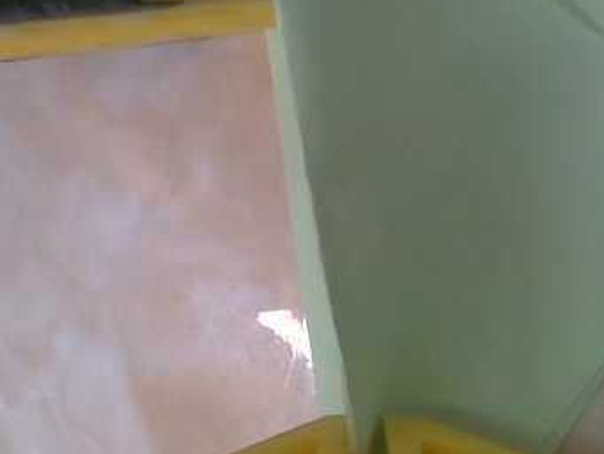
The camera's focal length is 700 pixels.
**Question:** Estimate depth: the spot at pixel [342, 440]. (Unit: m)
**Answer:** Around 0.083 metres.

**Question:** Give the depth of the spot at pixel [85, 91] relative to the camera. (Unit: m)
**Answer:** Around 0.135 metres.

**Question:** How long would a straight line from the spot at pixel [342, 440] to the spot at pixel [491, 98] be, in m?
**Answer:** Around 0.046 metres.

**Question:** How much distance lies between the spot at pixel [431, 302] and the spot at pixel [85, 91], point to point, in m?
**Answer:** Around 0.081 metres.

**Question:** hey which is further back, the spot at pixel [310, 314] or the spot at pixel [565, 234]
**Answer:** The spot at pixel [310, 314].

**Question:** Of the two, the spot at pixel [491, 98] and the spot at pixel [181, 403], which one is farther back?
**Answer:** The spot at pixel [181, 403].

